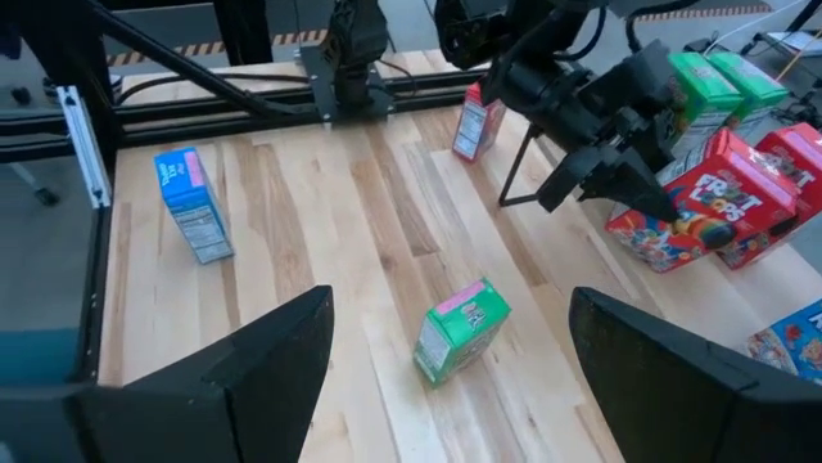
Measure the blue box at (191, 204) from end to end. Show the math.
True size ≈ 13.3 cm
Edges: (170, 152), (214, 258)
Size in the image = √((214 - 170)² + (258 - 152)²) = 115 px
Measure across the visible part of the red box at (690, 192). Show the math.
True size ≈ 8.3 cm
Edges: (670, 163), (726, 245)
Size in the image = √((726 - 670)² + (245 - 163)²) = 99 px
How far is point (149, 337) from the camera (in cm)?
45.6
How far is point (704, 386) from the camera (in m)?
0.062
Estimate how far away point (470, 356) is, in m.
0.436
